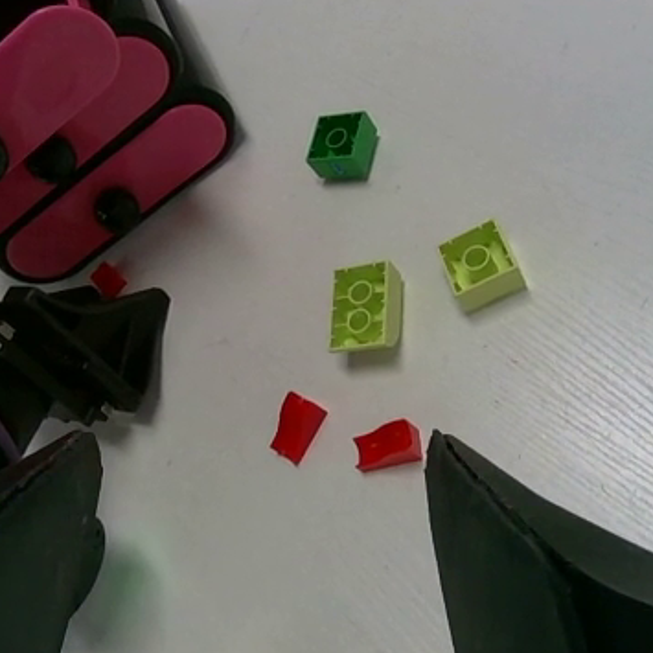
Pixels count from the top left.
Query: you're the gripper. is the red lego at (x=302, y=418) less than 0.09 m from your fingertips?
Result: no
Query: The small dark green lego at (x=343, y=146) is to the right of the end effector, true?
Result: yes
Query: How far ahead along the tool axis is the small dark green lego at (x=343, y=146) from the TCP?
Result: 0.282 m from the fingertips.
